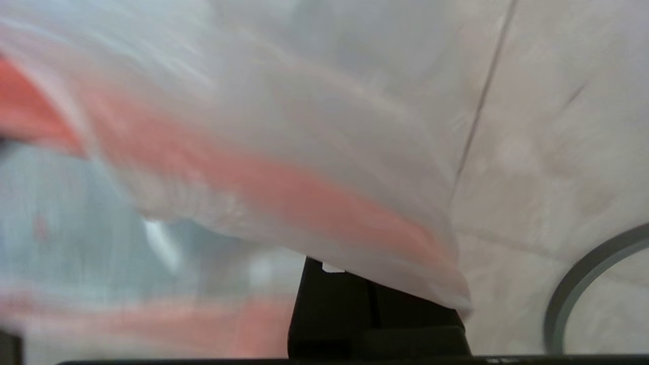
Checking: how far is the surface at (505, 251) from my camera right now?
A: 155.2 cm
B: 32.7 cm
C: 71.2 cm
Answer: B
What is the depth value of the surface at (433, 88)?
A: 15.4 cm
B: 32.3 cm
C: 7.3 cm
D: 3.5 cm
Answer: B
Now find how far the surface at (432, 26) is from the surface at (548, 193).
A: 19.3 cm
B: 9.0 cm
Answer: A
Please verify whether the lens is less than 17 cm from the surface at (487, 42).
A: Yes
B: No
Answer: B
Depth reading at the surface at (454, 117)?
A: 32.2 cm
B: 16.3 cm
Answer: A
